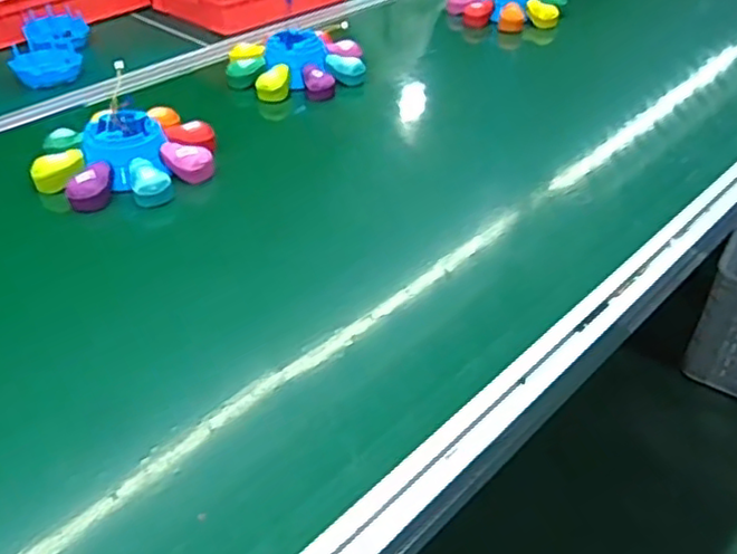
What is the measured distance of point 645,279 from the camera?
732mm

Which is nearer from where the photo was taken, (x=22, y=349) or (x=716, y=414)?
(x=716, y=414)

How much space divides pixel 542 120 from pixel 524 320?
38.36 inches

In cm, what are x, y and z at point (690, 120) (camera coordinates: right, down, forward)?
(51.2, -24.9, 111.0)

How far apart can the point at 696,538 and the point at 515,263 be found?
1.04 metres

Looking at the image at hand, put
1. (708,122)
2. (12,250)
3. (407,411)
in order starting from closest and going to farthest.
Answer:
1. (407,411)
2. (708,122)
3. (12,250)

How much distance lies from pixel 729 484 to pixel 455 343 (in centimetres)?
116.6

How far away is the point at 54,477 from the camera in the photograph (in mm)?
2163

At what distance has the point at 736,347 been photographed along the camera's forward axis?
1.59 meters

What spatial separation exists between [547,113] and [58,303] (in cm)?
137.8

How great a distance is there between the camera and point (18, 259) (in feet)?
6.06

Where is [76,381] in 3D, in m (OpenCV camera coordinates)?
(-0.843, 0.302, 2.018)

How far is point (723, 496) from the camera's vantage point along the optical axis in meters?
1.50

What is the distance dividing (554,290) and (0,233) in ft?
5.29

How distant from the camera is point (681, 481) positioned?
1520mm

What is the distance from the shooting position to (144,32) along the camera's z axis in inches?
54.63

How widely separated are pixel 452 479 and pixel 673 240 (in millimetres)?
427

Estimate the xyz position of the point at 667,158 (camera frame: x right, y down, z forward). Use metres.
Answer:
(0.430, -0.171, 1.006)

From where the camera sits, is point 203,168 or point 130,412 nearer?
point 203,168

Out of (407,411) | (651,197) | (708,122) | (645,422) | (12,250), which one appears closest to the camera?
(407,411)

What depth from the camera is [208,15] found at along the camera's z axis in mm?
1352

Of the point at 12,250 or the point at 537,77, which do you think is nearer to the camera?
the point at 537,77

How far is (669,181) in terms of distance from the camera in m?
0.93
